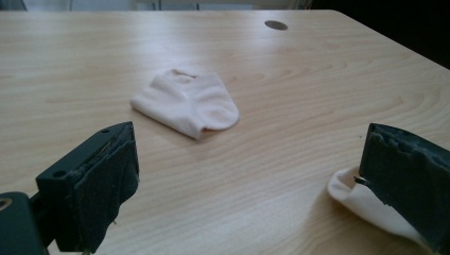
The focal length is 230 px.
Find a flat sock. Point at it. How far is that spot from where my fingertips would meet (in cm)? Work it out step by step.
Where the fingertips would meet: pixel (244, 142), depth ≈ 11.4 cm
Flat sock: pixel (186, 103), depth ≈ 23.8 cm
Forward = object depth - fingertip depth = 23.8 - 11.4 = 12.4 cm
Right of the fingertips ≈ -5.0 cm
Down from the fingertips ≈ -3.2 cm
Distance = sqrt(forward^2 + right^2 + down^2) = sqrt(12.4^2 + (-5.0)^2 + (-3.2)^2) = 13.7 cm
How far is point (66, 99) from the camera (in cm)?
23.7
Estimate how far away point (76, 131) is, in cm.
21.0
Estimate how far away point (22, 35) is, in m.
0.31
